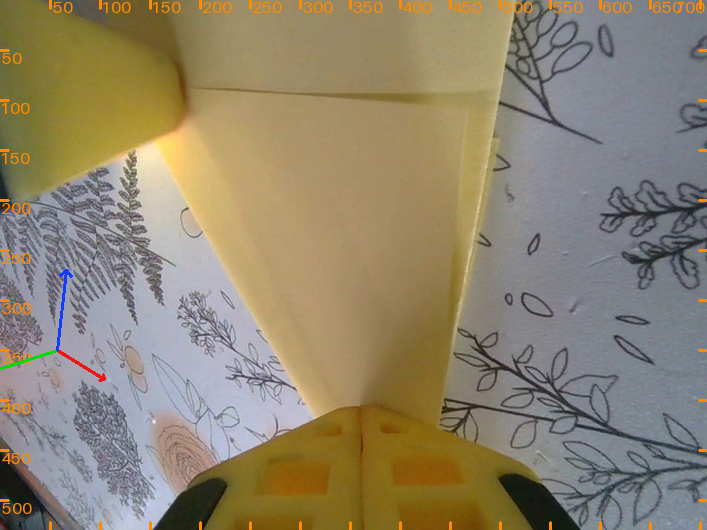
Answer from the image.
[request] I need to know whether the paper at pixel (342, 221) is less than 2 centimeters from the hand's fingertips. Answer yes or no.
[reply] No.
